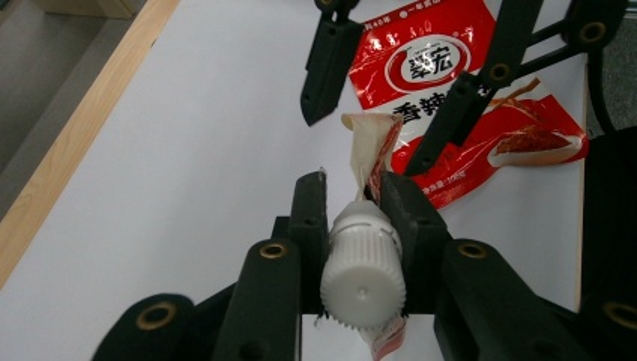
closer: pixel <559, 101> or the white screw cap near <361, 271>: the white screw cap near <361, 271>
3D dist pixel <65, 301> to the white screw cap near <361, 271>: 14.2 in
pixel <458, 163> camera range: 10.4 in
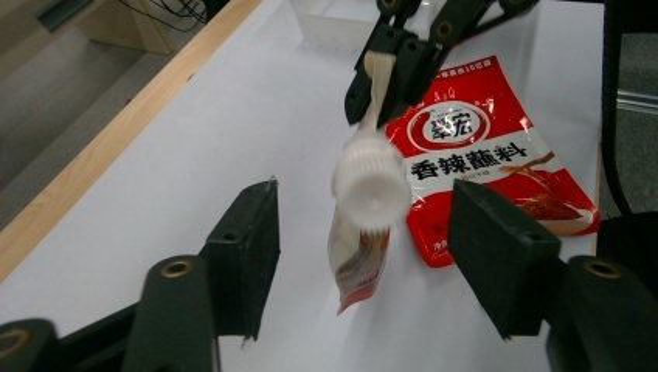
closer: pixel <258, 278> or pixel <117, 251>: pixel <258, 278>
3D dist pixel <315, 186> to pixel <441, 346>: 7.1 in
pixel <641, 44> camera range: 49.2 in
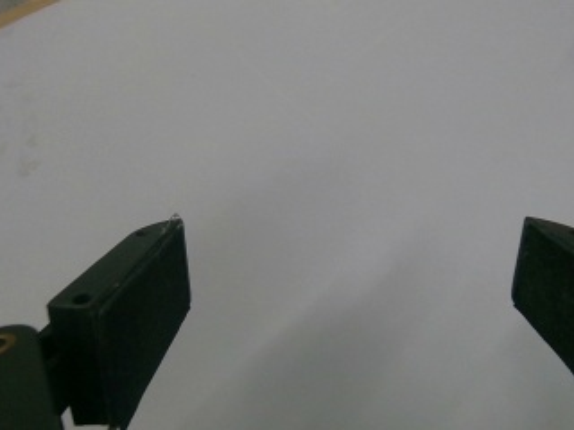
closer: pixel <555, 226> or pixel <162, 377>: pixel <555, 226>
3D dist pixel <314, 357> to pixel <33, 47>: 12.2 in
pixel <314, 357> camera range: 5.3 in
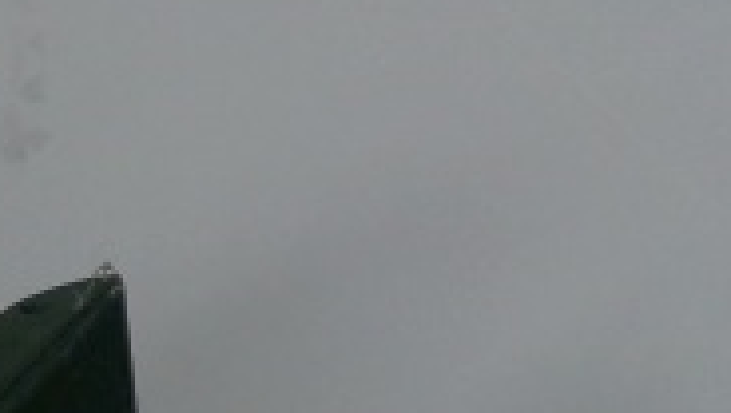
closer: pixel <200, 85> or pixel <458, 268>: pixel <458, 268>
3D dist pixel <510, 264> to pixel <458, 268>: 0.5 in
pixel <474, 148> camera range: 8.5 in
